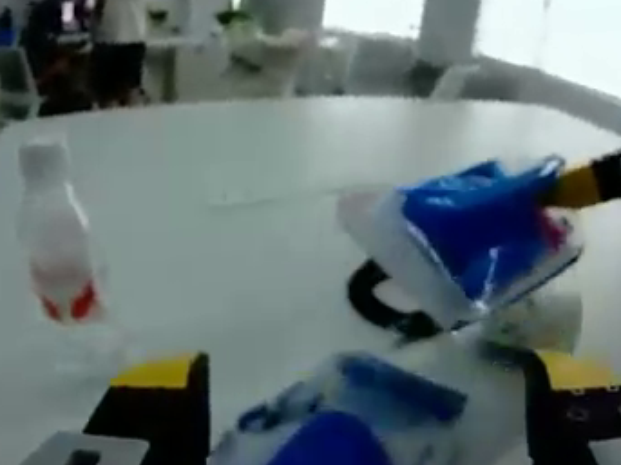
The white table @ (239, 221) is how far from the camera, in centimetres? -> 46.3
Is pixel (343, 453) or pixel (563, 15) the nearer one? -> pixel (343, 453)
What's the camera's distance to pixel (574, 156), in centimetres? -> 88.6
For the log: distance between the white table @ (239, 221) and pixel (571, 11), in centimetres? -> 253.6
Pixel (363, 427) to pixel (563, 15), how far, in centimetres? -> 267.6
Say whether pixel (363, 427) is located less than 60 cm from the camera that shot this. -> yes
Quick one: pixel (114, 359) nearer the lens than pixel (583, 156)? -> yes
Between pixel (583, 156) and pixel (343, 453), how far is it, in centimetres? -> 109.5
